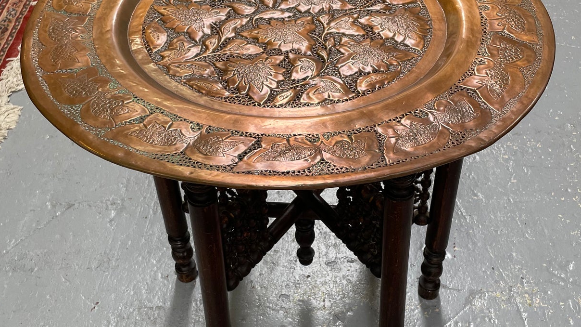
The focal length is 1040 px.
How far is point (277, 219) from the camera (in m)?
1.70
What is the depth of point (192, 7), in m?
1.58
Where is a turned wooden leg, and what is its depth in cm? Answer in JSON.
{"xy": [213, 278], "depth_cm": 155.0}
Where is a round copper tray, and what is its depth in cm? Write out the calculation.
Pixel: (285, 47)
Opposite edges: (22, 51), (552, 47)
Size in pixels = √((552 − 22)² + (51 − 47)²) = 530 px
Physical size ≈ 75.4 cm
Depth = focal length × physical size / size in pixels = 1040 × 75.4 / 530 = 148.0 cm
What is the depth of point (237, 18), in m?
1.56
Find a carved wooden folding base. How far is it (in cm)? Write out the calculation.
Pixel: (349, 219)
Opposite edges: (174, 250), (446, 239)
Size in pixels = √((446 − 174)² + (250 − 239)²) = 272 px
Physical size ≈ 42.3 cm
Depth = focal length × physical size / size in pixels = 1040 × 42.3 / 272 = 161.7 cm
